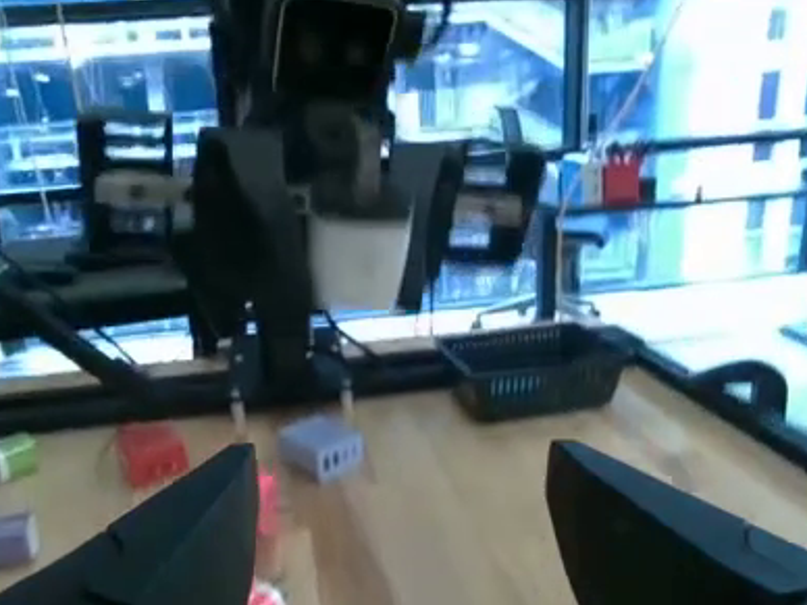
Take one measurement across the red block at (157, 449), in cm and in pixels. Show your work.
Actual span ≈ 5.0 cm
Endpoints: (122, 460), (184, 442)
Span in the image = √((184 − 122)² + (460 − 442)²) = 65 px
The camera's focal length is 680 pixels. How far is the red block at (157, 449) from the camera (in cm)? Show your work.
Depth = focal length × actual span / span in the image = 680 × 5.0 / 65 = 52.3 cm
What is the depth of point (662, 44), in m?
3.574
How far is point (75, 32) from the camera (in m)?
3.224
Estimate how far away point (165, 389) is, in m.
0.674
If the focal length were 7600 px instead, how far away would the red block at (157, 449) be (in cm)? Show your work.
Depth = focal length × actual span / span in the image = 7600 × 5.0 / 65 = 584.6 cm
